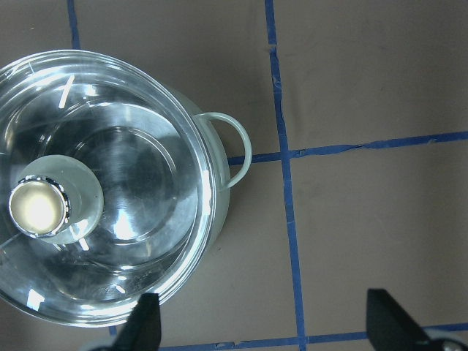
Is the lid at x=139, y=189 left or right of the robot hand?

Pretty sure it's left.

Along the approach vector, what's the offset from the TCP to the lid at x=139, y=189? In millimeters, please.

Around 236 mm to go.

